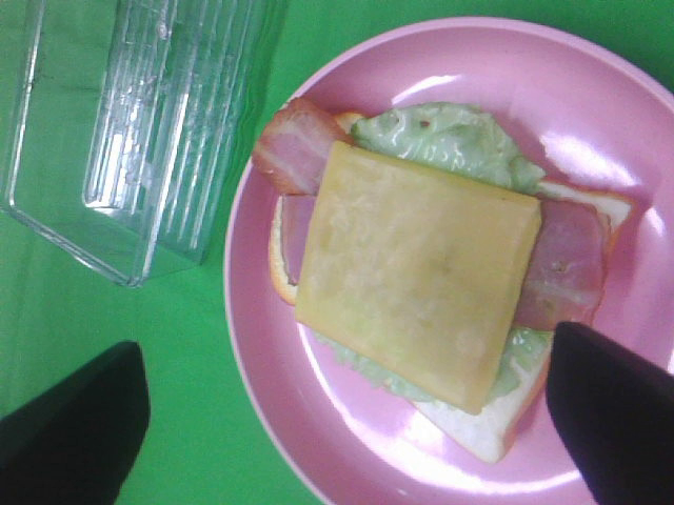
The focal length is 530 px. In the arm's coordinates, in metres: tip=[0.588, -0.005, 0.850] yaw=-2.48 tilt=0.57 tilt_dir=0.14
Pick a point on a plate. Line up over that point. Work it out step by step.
Plate: pixel (583, 113)
Where the gripper would land: (443, 299)
Gap right in the picture ~ 0.041 m
Gap up in the picture ~ 0.068 m
Picture right, in the arm's axes = (cos(yaw), sin(yaw)) = (cos(-2.48), sin(-2.48)) = (-0.789, -0.614)
Picture up, in the arm's axes = (-sin(yaw), cos(yaw)) = (0.614, -0.789)
Move = gap right * picture right + gap up * picture up = 0.041 * (-0.789, -0.614) + 0.068 * (0.614, -0.789) = (0.009, -0.079) m
Goal = tip + move = (0.588, -0.005) + (0.009, -0.079) = (0.597, -0.084) m
Length of the move = sqrt(0.009**2 + (-0.079)**2) = 0.080 m
Lined up before the move (within 0.02 m)? 0.080 >= 0.02, so no
